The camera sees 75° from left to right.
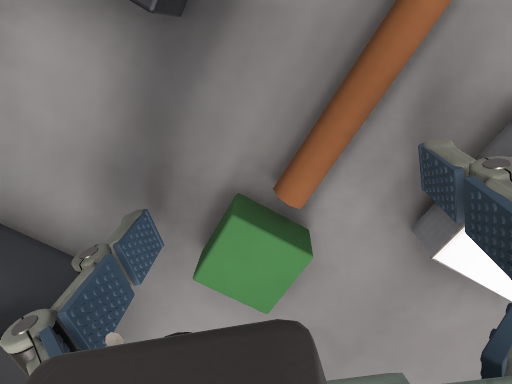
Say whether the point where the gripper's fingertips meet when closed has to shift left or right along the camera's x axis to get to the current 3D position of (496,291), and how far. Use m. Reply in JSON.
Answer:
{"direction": "right", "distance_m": 0.117}

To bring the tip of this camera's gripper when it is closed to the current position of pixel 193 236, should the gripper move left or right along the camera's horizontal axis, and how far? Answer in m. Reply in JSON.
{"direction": "left", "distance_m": 0.051}

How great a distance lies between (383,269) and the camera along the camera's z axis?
21.3 centimetres

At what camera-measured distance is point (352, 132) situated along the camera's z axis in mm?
159

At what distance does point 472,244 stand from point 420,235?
2.6 cm

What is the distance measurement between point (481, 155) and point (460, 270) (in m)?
0.061

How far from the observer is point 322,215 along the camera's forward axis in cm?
19.9

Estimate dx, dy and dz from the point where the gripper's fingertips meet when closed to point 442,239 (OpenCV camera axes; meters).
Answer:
(0.083, 0.021, -0.002)

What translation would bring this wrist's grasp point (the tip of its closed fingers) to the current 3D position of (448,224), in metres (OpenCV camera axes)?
(0.087, 0.013, 0.000)

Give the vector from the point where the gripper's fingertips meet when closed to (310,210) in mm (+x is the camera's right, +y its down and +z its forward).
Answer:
(21, 7, 26)

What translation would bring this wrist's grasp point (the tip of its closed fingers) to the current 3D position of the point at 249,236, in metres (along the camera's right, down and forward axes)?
(-0.015, 0.019, 0.001)

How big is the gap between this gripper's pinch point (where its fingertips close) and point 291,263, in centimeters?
3.6

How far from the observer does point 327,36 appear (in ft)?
0.517

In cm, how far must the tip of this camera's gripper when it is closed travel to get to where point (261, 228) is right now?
1.8

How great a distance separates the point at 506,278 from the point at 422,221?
48 mm

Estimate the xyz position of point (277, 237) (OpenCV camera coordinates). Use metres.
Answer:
(0.011, 0.024, 0.174)

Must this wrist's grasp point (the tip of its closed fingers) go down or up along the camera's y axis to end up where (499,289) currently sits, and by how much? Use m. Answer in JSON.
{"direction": "down", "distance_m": 0.048}

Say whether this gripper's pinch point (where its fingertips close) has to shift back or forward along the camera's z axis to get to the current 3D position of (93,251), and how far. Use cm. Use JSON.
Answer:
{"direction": "back", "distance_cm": 2.6}

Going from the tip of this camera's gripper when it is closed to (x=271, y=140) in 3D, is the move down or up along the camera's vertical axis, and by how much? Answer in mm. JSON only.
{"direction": "up", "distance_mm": 32}

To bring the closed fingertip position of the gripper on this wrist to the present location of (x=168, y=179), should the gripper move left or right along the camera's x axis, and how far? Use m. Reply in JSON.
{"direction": "left", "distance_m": 0.063}
